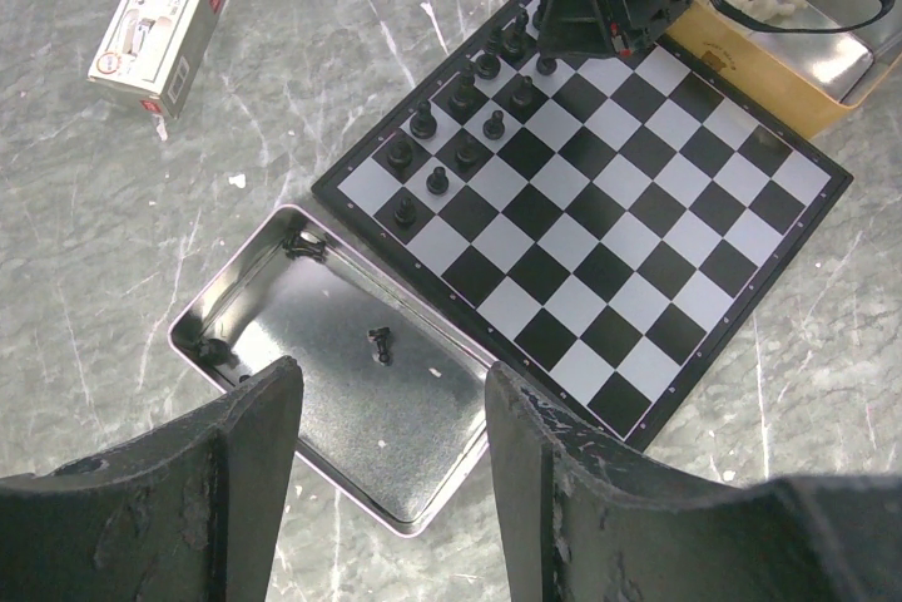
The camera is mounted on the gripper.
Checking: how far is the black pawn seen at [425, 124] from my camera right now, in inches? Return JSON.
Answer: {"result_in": 15}
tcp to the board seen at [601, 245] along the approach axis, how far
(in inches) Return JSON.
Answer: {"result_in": 7}
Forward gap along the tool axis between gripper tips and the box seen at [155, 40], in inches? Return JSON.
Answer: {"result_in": 12}
